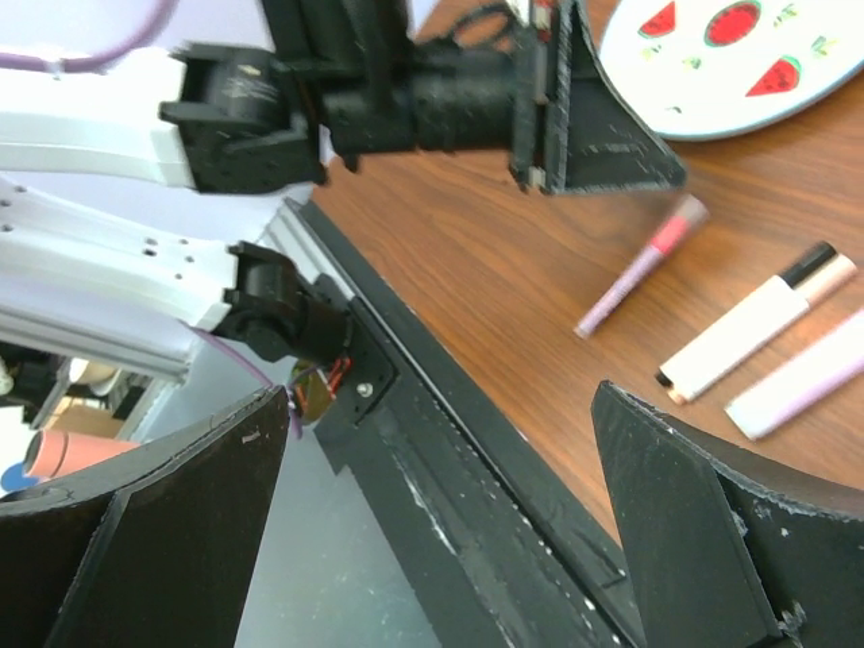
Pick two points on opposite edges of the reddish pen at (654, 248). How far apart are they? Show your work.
Physical span ≈ 11.9 cm
Edge pixels: (575, 327), (700, 203)
Apparent span = √((700 - 575)² + (327 - 203)²) = 176 px
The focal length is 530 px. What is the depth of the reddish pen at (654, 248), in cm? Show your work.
Distance from the camera = focal length · physical span / apparent span = 530 · 11.9 / 176 = 35.8 cm
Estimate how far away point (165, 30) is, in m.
0.58
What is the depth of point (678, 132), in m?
0.37
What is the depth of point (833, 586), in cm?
5.7
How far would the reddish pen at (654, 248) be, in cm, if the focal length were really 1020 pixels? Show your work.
Distance from the camera = focal length · physical span / apparent span = 1020 · 11.9 / 176 = 69.0 cm
